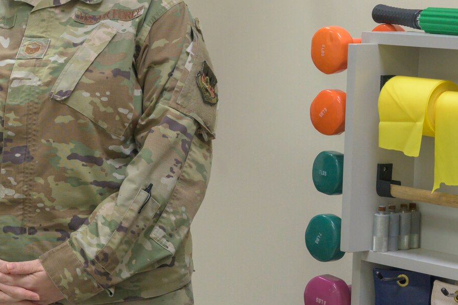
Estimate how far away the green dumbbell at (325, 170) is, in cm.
199.5
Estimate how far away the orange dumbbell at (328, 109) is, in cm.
197.8
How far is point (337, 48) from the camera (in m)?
1.990
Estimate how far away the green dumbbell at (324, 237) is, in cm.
200.8
